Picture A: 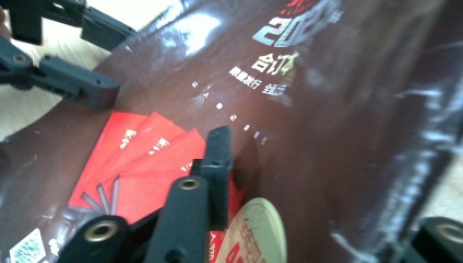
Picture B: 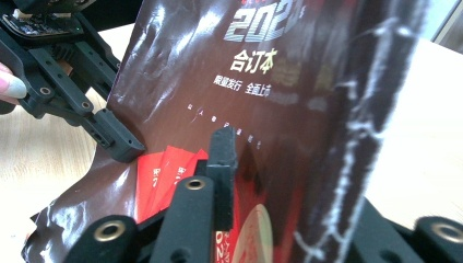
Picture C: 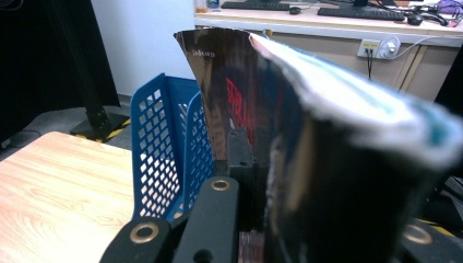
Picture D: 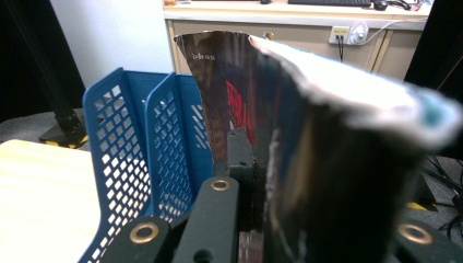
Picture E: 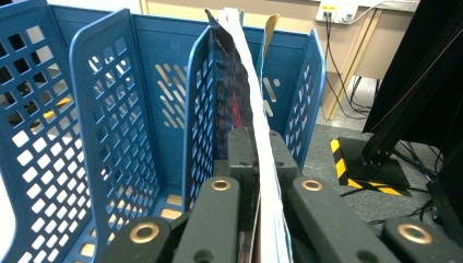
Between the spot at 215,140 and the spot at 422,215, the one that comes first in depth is the spot at 215,140.
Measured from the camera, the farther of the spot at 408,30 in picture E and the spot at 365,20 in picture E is the spot at 365,20 in picture E.
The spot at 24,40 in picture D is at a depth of 1261 mm.
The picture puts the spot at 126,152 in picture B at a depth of 166 mm.
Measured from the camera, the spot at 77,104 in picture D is 1618 mm away.
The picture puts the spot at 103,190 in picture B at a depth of 189 mm.
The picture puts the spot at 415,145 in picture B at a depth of 228 mm.
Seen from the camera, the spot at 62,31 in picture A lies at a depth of 243 mm.
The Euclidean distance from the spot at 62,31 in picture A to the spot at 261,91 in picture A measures 243 mm.
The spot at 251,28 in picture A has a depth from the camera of 156 mm.
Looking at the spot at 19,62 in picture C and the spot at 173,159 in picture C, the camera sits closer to the spot at 173,159 in picture C.
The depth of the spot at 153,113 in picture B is 178 mm.
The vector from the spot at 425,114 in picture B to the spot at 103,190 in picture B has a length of 326 mm.
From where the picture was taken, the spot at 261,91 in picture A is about 116 mm away.
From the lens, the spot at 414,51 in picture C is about 1150 mm away.
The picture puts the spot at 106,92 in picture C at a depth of 1664 mm.
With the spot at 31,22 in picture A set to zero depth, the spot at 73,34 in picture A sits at 69 mm.
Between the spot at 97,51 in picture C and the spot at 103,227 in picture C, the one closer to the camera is the spot at 103,227 in picture C.
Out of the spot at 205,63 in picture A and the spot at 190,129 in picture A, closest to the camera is the spot at 190,129 in picture A.
